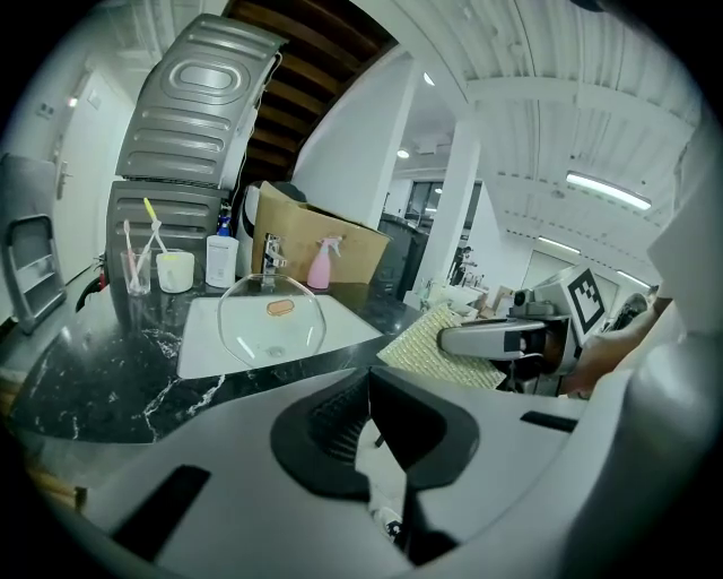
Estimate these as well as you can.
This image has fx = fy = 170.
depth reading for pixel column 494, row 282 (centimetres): 506
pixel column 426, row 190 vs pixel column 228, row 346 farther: pixel column 426, row 190
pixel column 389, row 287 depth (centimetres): 162
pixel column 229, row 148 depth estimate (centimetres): 48
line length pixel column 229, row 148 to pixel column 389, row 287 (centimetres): 151
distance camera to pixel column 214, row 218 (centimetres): 55
